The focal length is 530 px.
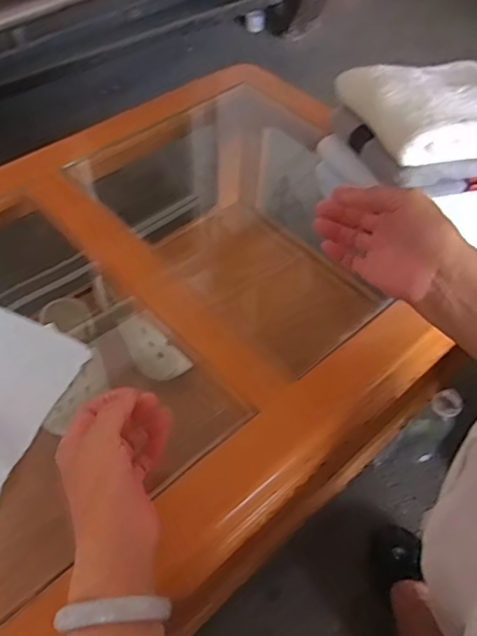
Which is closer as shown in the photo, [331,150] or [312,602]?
[331,150]

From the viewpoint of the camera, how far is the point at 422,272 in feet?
1.335

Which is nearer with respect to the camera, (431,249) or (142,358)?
(431,249)

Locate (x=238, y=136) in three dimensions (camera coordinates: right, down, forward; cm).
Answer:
(0.0, -34.0, 104.5)

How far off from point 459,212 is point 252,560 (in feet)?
1.823

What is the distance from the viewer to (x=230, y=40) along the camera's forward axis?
74.23 inches

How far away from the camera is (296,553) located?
760 mm

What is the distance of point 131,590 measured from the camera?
0.314 m

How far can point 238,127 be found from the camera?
3.396 ft

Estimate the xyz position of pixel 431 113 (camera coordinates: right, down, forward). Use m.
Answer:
(0.191, -0.200, 0.549)

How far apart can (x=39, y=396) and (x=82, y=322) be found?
430mm

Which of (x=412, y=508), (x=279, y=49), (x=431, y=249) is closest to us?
(x=431, y=249)

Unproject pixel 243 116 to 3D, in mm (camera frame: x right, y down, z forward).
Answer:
(9, -368, 1019)

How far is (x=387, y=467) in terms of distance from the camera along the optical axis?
2.839 ft

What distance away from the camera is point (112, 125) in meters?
0.896

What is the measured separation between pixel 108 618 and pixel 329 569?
1.763ft

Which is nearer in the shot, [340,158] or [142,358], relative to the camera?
[340,158]

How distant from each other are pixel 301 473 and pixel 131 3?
1196mm

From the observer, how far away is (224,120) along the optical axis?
1.042 meters

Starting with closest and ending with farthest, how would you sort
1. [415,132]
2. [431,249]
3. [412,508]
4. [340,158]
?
[431,249], [415,132], [340,158], [412,508]

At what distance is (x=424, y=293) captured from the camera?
410 millimetres

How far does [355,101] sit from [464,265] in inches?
11.51

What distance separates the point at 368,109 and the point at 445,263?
0.864 ft
